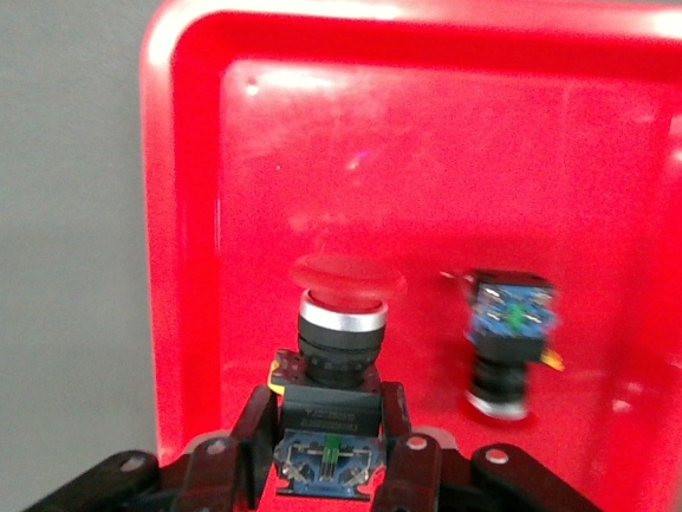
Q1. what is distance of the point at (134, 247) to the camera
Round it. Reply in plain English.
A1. Looks like 24 centimeters.

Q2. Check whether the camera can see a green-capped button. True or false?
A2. false

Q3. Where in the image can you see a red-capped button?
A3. (341, 324)

